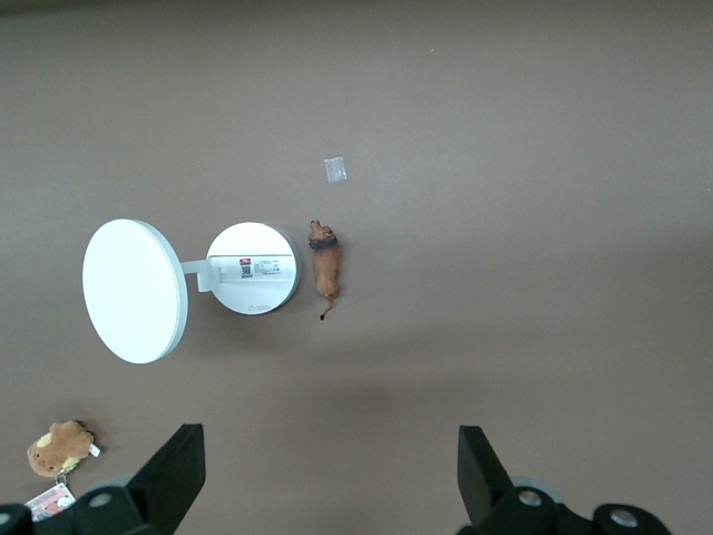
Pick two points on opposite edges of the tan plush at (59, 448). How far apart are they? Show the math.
Actual size ≈ 6.0 cm
Edges: (46, 434), (76, 466)
Apparent size = √((76 - 46)² + (466 - 434)²) = 44 px
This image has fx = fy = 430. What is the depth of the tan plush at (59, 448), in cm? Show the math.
Distance = focal length × actual size / apparent size = 430 × 6.0 / 44 = 58.6 cm
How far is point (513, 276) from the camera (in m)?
0.559
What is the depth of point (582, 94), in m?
0.538
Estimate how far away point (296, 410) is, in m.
0.589
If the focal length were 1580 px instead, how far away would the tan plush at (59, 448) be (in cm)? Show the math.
Distance = focal length × actual size / apparent size = 1580 × 6.0 / 44 = 215.5 cm
